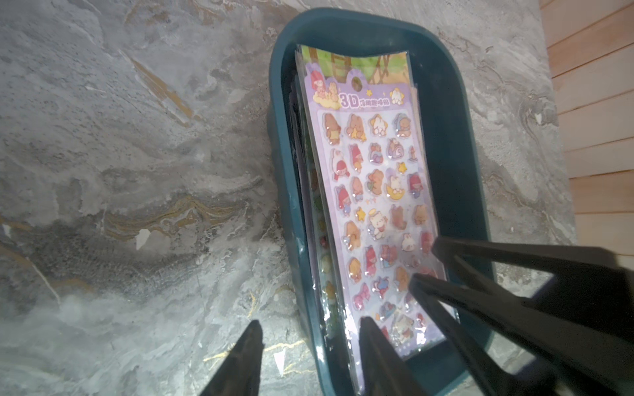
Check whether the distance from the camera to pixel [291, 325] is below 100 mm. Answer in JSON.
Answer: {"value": false}
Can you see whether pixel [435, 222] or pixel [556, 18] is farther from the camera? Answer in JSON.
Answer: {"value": "pixel [556, 18]"}
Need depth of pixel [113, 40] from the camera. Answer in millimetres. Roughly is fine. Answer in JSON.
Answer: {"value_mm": 144}
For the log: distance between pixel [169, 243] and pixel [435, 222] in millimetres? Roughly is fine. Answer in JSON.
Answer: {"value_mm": 202}
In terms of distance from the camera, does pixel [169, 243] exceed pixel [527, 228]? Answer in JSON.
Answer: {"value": false}
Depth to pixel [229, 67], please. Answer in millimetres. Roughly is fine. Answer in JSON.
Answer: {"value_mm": 172}
